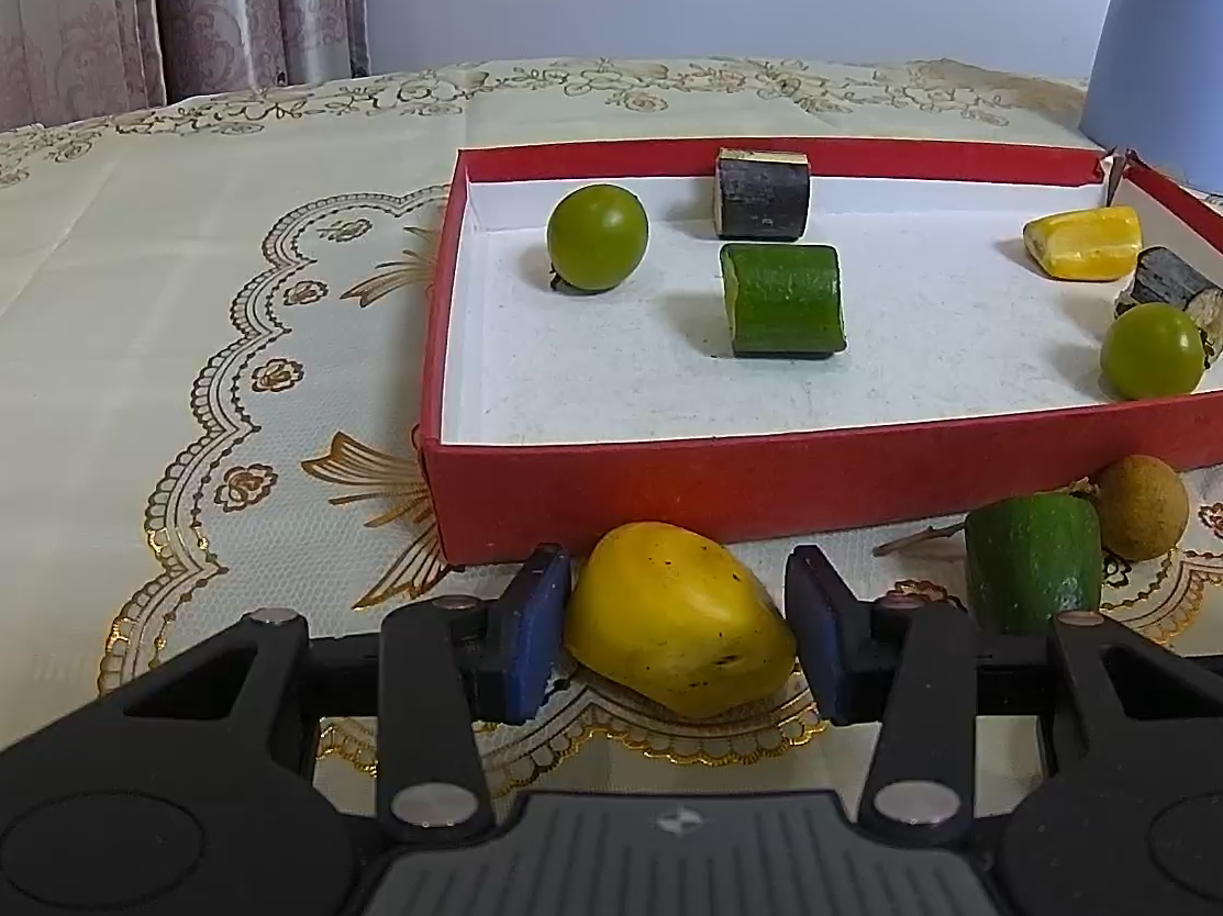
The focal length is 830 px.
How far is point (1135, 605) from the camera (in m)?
0.17
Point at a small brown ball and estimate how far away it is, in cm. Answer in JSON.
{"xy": [1141, 507], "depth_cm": 17.8}
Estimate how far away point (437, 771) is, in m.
0.07
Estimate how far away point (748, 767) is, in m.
0.14
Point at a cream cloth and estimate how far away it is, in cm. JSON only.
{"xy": [80, 315], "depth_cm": 25.2}
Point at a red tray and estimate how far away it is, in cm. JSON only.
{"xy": [795, 481], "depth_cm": 17.3}
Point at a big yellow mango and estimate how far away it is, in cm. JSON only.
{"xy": [678, 618], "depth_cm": 13.3}
